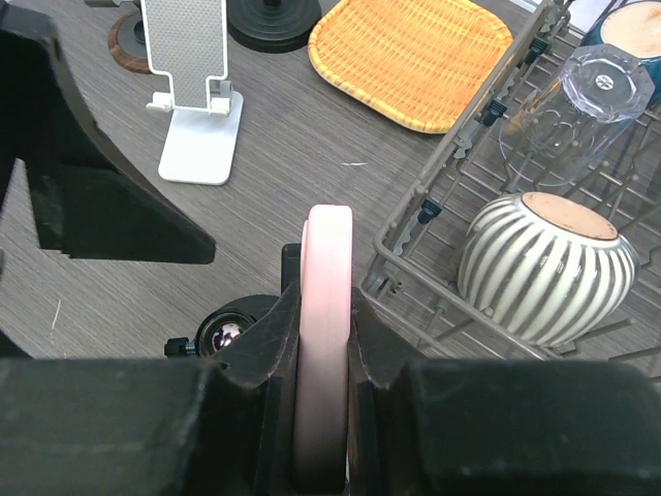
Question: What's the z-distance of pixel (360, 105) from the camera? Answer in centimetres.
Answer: 42.7 cm

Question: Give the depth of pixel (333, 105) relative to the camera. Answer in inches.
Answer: 16.7 in

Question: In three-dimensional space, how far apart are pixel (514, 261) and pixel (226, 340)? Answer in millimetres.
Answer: 167 mm

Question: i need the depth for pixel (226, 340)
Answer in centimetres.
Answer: 15.9 cm

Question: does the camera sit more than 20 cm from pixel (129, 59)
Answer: Yes

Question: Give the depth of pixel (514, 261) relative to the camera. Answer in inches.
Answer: 9.2 in

